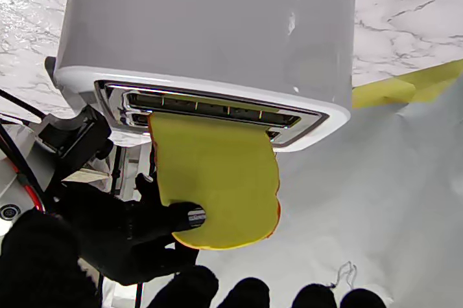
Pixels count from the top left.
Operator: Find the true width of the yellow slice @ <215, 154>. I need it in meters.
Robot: 0.100m
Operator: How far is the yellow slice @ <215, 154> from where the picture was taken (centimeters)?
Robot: 29.5cm
